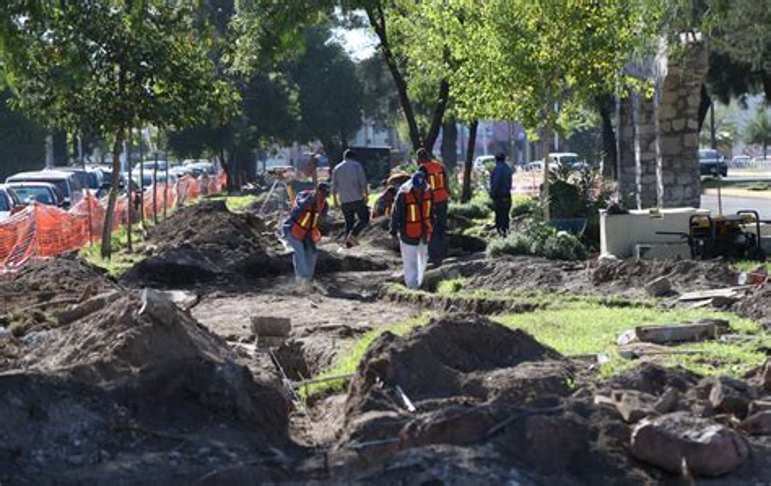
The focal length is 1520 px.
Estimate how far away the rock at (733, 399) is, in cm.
887.5
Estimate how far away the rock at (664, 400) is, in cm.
860.9
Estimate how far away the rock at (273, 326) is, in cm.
1453.9
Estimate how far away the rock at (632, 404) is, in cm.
850.0
